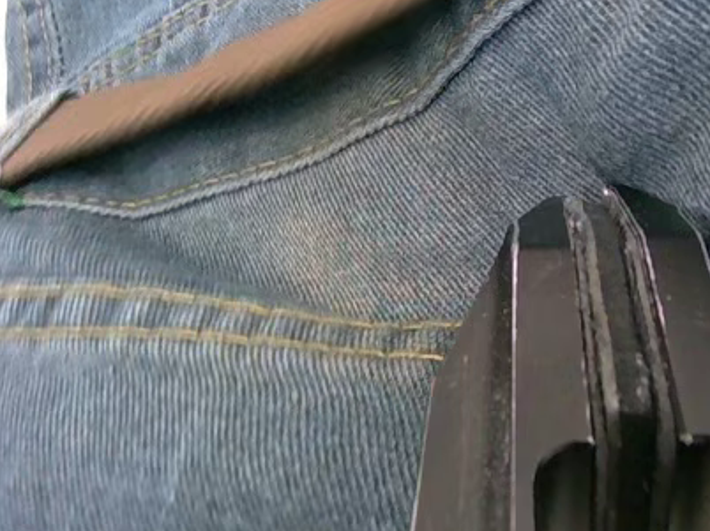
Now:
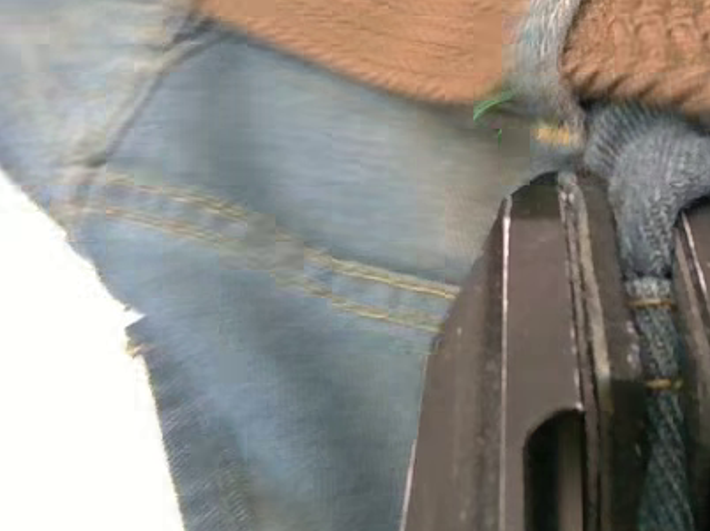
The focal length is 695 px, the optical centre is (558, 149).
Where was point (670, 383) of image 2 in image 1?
moved
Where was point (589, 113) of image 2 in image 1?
moved
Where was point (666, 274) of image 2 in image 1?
moved
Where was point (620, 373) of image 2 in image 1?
on the gripper
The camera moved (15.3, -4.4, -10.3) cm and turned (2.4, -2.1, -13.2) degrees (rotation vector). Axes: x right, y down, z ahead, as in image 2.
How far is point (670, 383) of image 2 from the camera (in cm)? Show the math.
In image 1: it moved, so can't triangulate
Estimated depth ≈ 6.4 cm
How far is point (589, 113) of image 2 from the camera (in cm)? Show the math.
In image 1: it moved, so can't triangulate
Estimated depth ≈ 8.3 cm
